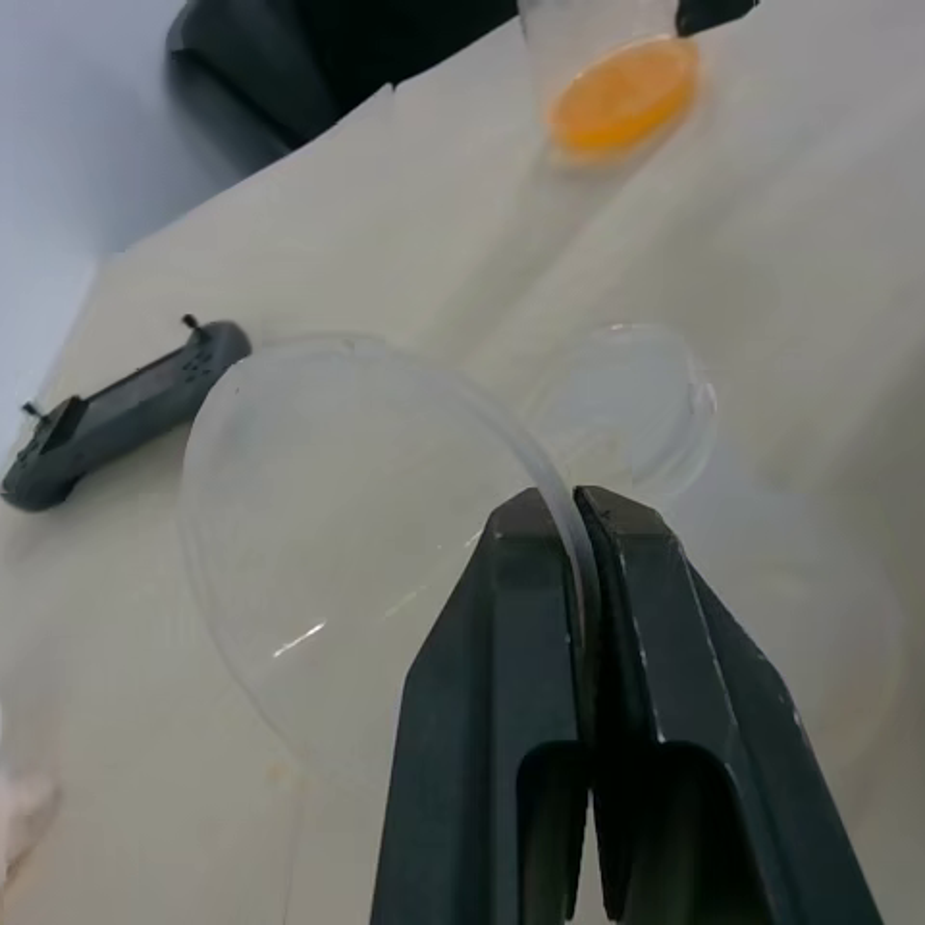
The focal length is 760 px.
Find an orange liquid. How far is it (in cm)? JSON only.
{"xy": [644, 85], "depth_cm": 44.7}
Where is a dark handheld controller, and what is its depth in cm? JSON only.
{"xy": [99, 428], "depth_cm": 50.8}
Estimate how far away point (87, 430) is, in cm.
51.1
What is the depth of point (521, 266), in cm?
43.0
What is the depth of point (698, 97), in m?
0.44
